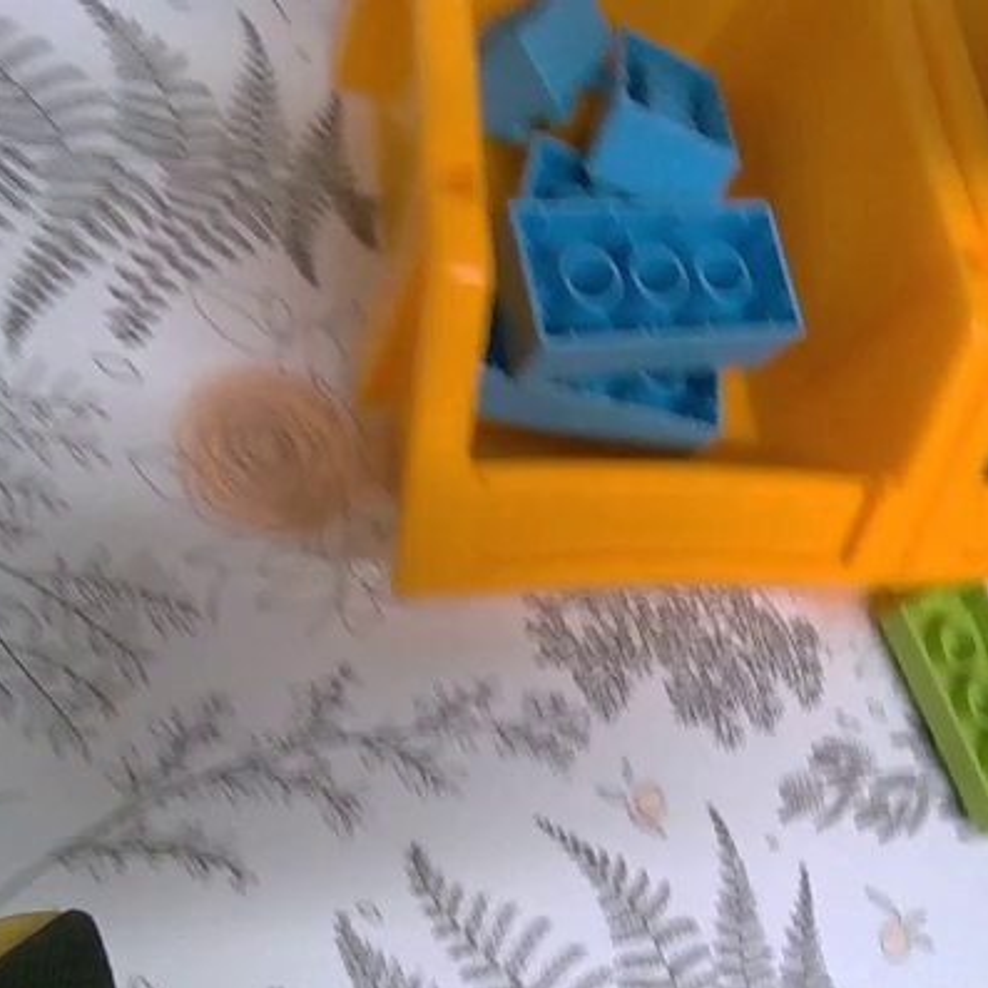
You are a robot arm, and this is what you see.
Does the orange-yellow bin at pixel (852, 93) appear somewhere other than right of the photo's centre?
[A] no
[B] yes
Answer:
A
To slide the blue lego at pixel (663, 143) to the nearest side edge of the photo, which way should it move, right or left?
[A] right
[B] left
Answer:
A
